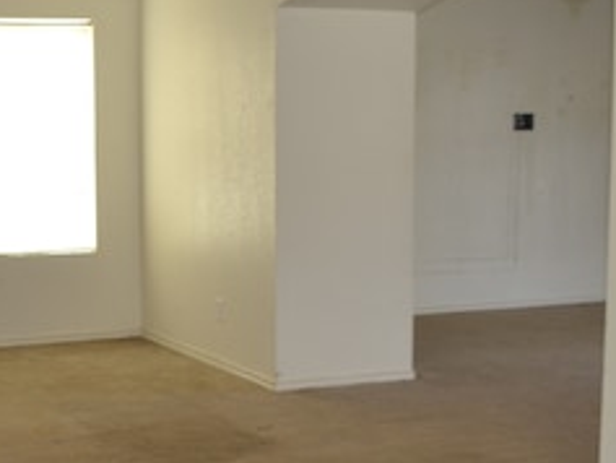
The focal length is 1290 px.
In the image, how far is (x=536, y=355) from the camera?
774cm

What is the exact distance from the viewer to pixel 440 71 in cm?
928

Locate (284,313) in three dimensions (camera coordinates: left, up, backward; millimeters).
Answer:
(123, -426, -6705)

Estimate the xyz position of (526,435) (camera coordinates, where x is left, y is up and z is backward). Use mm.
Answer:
(-967, -910, -5817)

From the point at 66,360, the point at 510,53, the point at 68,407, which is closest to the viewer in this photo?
the point at 68,407

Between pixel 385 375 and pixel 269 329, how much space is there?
72cm

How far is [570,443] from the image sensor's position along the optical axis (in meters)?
5.69

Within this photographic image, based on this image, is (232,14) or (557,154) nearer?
(232,14)

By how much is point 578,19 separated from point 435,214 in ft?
5.99

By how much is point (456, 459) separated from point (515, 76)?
15.5ft

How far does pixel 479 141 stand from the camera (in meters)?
9.44

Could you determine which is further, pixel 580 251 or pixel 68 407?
pixel 580 251

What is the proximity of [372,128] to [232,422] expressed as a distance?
1809mm

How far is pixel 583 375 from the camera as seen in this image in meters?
7.16

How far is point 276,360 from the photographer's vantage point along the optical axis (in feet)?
22.0

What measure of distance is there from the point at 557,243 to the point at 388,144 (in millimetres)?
3207

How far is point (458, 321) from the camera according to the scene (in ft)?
29.6

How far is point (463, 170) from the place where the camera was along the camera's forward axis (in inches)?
369

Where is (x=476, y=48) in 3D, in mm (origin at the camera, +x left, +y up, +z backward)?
(-1190, 1297, -9400)

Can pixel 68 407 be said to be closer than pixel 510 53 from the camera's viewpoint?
Yes

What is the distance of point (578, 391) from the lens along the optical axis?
675 cm

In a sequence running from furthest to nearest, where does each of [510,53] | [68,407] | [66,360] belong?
1. [510,53]
2. [66,360]
3. [68,407]

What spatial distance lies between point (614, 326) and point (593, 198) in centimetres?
548
